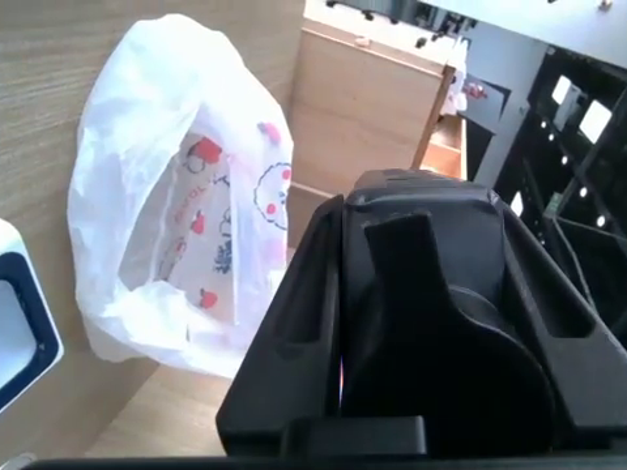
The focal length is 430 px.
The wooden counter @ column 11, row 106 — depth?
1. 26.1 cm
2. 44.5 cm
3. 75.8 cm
1
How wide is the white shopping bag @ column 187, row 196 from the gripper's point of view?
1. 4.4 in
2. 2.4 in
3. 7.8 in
3
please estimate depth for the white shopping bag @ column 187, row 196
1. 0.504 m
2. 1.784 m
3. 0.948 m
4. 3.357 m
1
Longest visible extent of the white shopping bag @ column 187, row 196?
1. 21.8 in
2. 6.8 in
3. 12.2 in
3
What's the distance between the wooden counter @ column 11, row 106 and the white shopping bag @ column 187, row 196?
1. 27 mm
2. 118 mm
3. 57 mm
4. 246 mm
4
